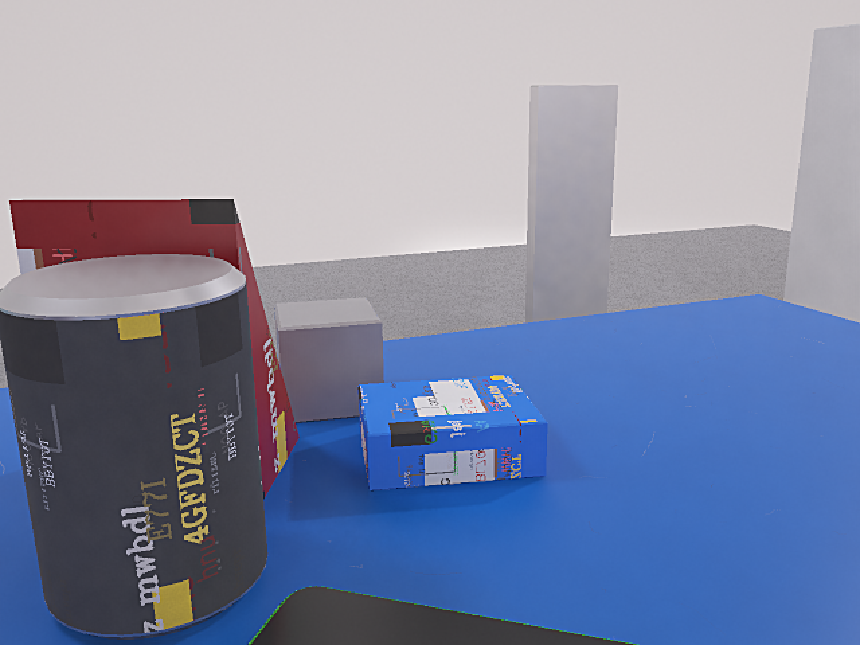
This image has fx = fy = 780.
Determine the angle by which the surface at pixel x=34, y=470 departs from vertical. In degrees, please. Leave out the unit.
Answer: 0
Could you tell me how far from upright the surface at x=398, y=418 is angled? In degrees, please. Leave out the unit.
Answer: 90
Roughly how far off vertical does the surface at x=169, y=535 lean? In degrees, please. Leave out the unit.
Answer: 0
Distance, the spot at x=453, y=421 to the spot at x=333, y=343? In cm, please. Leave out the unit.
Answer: 9
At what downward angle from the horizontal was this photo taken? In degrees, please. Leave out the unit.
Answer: 16
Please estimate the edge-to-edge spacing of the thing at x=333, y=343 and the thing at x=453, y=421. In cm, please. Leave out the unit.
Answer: 2
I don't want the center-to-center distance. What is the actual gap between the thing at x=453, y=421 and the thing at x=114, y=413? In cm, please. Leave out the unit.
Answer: 6
